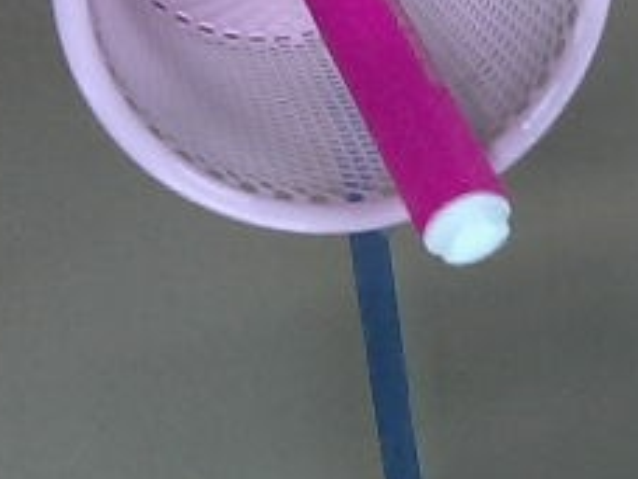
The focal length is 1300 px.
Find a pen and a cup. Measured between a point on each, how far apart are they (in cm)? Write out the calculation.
Pen: at (365, 37), depth ~ 22.3 cm
Cup: at (158, 127), depth ~ 21.2 cm
Difference across the image ~ 3.6 cm
Depth difference = 22.3 - 21.2 = 1.1 cm
Total distance = sqrt(difference across the image**2 + depth difference**2) = sqrt(3.6**2 + 1.1**2) = 3.8 cm
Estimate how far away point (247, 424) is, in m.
0.339
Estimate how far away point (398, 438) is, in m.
0.355
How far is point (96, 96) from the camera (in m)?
0.201
